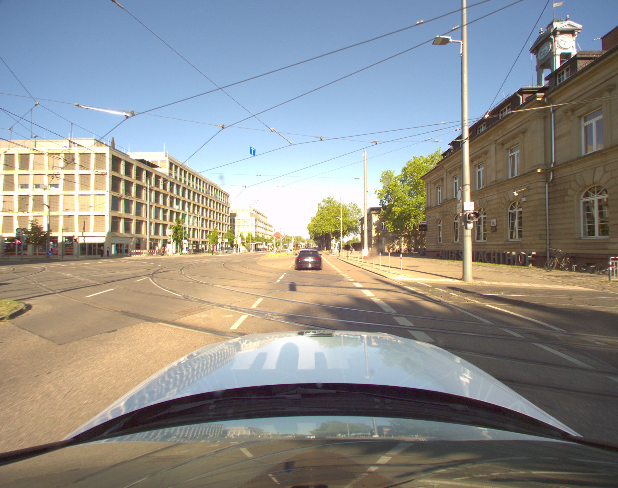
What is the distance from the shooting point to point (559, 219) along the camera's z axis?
527 inches

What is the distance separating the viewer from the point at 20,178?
42065mm

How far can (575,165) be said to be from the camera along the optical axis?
12.5m

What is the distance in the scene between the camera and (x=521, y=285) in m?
8.55

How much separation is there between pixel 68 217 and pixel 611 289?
64.2m

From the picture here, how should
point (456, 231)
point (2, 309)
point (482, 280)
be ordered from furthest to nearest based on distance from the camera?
point (456, 231)
point (482, 280)
point (2, 309)

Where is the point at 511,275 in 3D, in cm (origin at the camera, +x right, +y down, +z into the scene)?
(942, 154, 1102)

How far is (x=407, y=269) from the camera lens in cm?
1497

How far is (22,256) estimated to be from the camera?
41777mm

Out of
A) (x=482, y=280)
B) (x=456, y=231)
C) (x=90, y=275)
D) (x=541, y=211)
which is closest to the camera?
(x=482, y=280)

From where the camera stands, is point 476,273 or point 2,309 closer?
point 2,309

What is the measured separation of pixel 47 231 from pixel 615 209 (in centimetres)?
6919

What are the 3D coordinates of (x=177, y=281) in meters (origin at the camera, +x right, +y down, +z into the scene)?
(-6.38, 1.78, 10.84)

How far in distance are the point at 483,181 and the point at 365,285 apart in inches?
683

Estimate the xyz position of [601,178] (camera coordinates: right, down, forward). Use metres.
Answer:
(14.23, -3.10, 11.40)

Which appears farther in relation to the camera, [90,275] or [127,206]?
[127,206]

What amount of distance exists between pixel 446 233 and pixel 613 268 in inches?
535

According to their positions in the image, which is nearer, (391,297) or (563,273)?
(391,297)

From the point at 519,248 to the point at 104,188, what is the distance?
58244mm

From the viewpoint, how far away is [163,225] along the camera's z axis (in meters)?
56.7

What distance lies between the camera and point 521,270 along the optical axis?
12747 millimetres

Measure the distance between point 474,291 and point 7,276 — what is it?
23.2 metres

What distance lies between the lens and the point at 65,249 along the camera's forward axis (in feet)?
137
